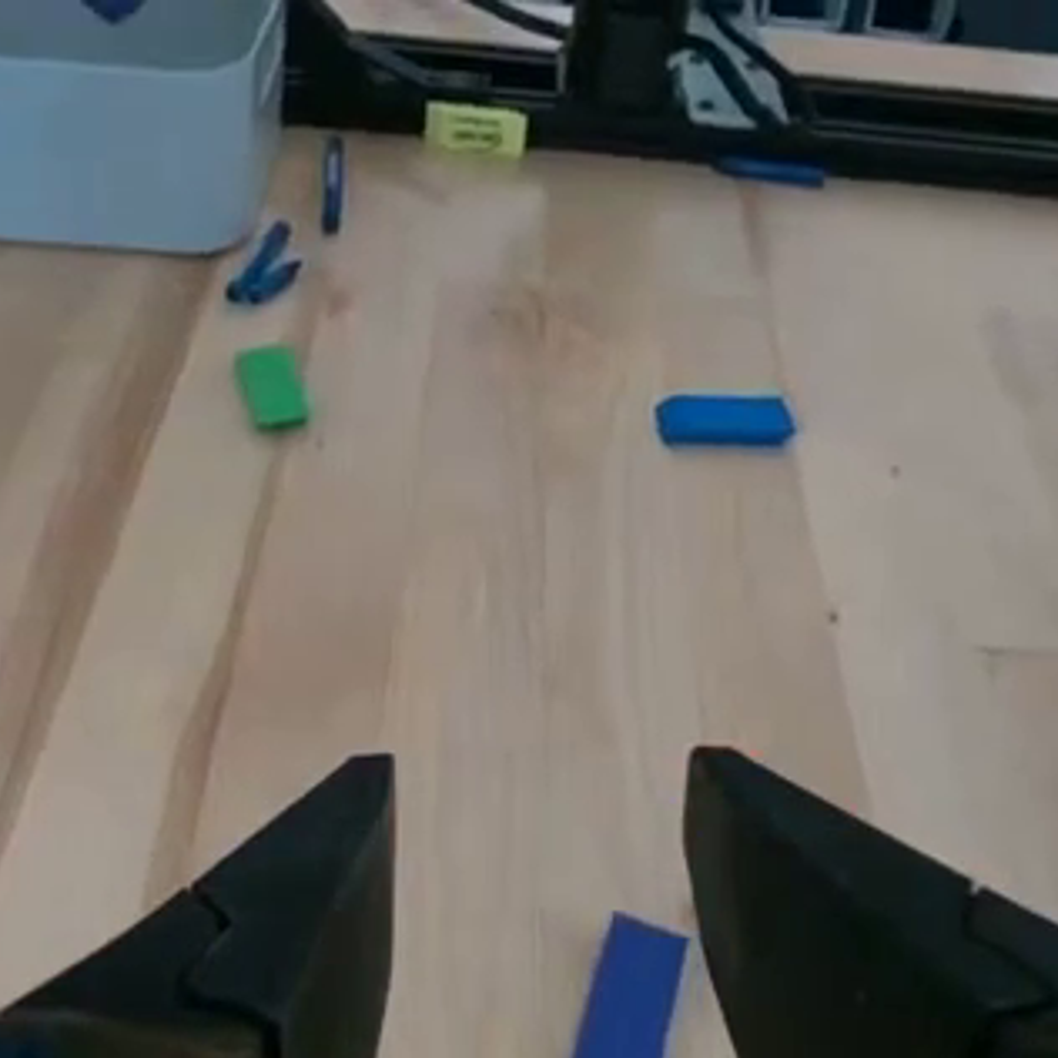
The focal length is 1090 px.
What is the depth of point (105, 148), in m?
0.419
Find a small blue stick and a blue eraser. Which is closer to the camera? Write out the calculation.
Small blue stick: at (262, 272), depth ≈ 45.2 cm
Blue eraser: at (631, 1026), depth ≈ 25.6 cm
Compare the depths: 25.6 < 45.2
Closer: blue eraser
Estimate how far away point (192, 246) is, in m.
0.455
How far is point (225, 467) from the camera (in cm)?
38.1
